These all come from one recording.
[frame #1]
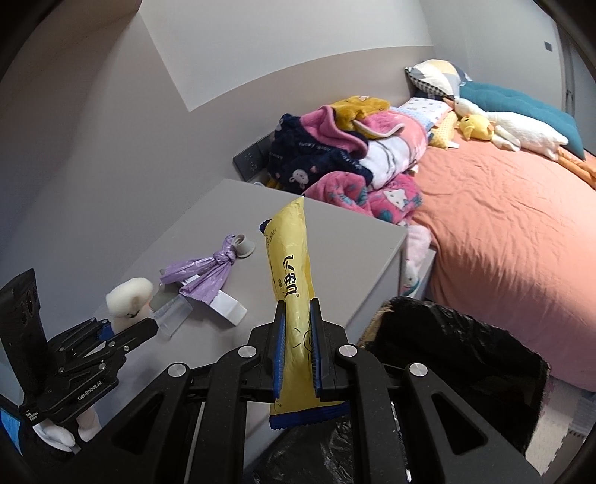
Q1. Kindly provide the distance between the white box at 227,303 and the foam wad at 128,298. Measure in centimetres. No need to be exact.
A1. 15 centimeters

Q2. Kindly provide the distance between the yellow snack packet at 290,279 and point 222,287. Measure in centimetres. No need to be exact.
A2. 24 centimeters

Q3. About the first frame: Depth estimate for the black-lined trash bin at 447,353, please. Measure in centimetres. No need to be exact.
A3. 29 centimeters

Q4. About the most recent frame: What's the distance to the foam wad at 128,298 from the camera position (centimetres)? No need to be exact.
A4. 13 centimeters

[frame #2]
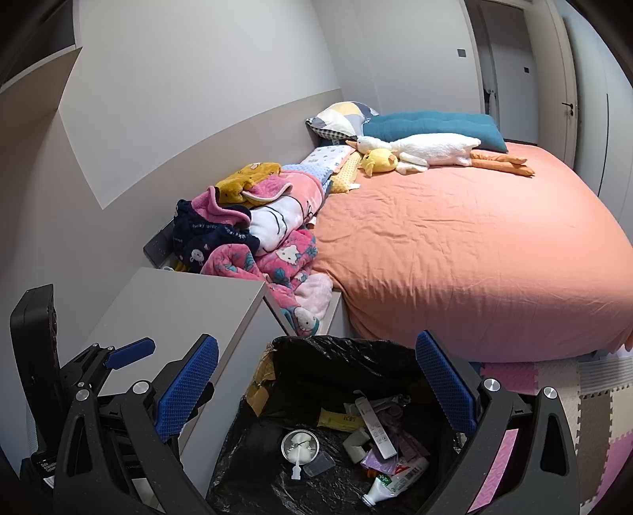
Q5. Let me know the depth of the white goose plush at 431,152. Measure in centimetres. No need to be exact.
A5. 114 centimeters

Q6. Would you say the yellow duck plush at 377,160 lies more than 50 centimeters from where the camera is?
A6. yes

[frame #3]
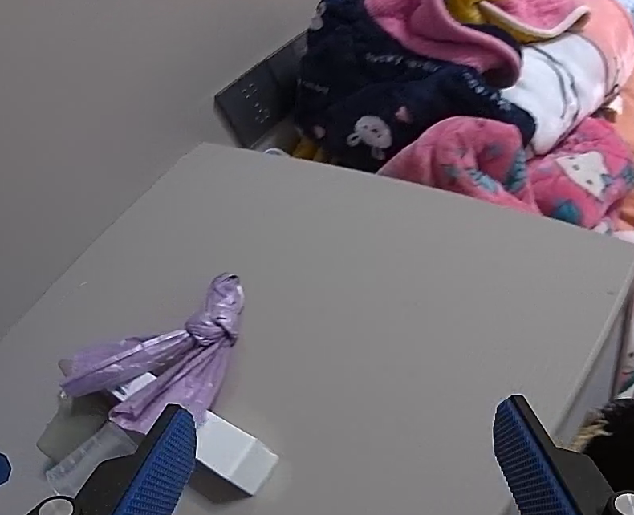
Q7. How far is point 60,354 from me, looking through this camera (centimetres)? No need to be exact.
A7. 41 centimeters

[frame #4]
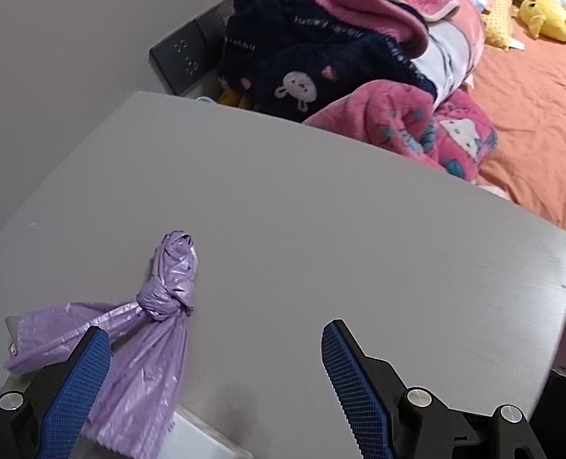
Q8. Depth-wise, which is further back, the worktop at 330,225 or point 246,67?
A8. point 246,67

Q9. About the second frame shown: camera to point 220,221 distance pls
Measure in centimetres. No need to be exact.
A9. 61 centimeters

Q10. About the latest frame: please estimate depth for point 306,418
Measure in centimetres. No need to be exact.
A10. 16 centimeters

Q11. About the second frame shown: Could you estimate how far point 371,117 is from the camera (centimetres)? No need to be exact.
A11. 166 centimeters

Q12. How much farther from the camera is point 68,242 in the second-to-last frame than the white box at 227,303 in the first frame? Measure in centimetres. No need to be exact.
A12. 24 centimeters

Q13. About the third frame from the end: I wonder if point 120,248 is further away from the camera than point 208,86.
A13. no

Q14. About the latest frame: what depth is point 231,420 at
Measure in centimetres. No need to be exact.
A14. 16 centimeters

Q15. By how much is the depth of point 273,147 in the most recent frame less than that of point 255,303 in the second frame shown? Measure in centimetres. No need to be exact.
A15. 11 centimeters

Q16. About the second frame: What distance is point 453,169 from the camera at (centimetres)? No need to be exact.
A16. 110 centimeters

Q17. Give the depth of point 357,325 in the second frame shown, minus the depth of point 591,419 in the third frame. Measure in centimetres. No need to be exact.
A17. 57 centimeters

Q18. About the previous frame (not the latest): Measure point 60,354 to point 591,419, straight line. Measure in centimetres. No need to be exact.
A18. 44 centimeters

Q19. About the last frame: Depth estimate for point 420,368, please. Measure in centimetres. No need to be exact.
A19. 16 centimeters

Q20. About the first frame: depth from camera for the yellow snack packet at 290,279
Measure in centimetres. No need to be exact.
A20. 12 centimeters

